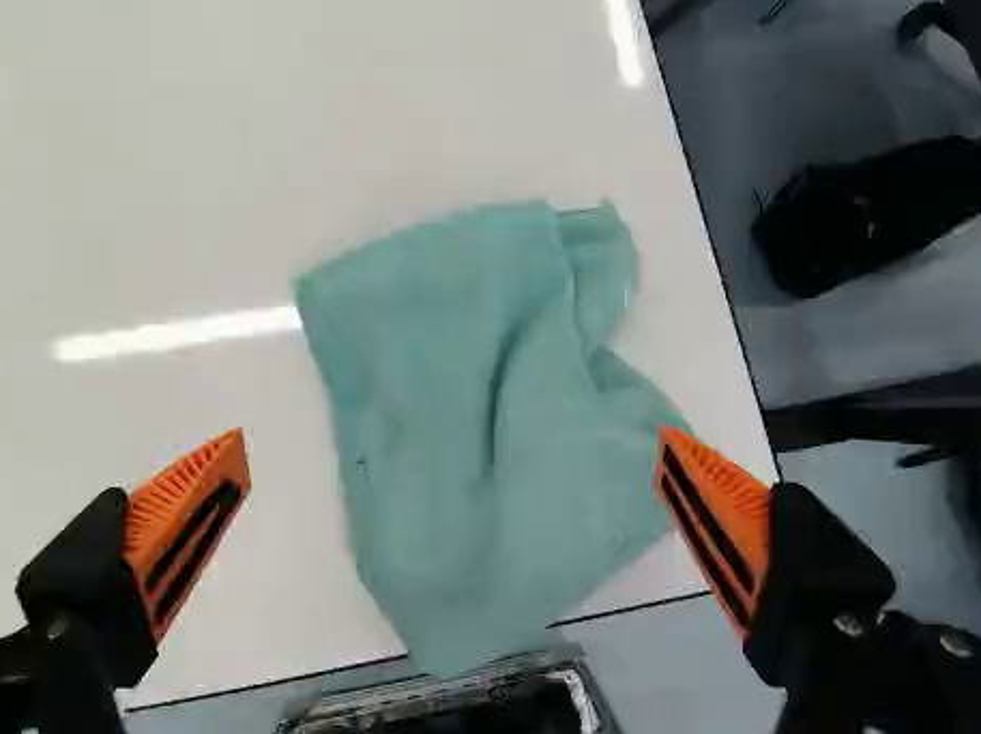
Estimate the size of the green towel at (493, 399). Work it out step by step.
Physical span ~ 22.8 cm
Edges: (444, 219), (553, 619)
Span in pixels = sqrt((553 - 444)**2 + (619 - 219)**2) = 415 px
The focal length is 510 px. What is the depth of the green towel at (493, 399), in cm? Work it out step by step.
Depth = focal length * physical span / span in pixels = 510 * 22.8 / 415 = 28.0 cm
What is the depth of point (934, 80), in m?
1.201
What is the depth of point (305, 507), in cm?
29.9
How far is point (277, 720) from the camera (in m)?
0.934
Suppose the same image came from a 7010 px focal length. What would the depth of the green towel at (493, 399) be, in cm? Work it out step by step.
Depth = focal length * physical span / span in pixels = 7010 * 22.8 / 415 = 385.1 cm
